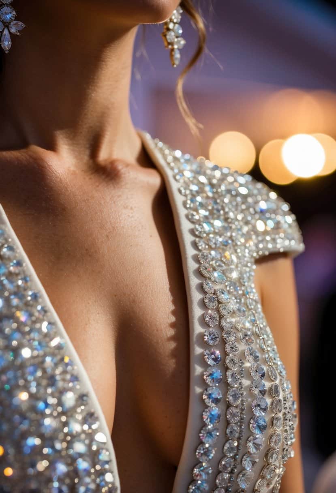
line length the cap sleeve at 272,222 to the dangling crystal earring at 174,36 (centimeters) ... 19.0
point 243,222 depth estimate (centimeters) ... 75.7
the dangling crystal earring at 174,36 observed depth (centimeters) ... 76.4
lens-to-cap sleeve at 272,222 distance (centimeters) ... 77.4
depth of point 75,277 (centimeters) ... 64.9
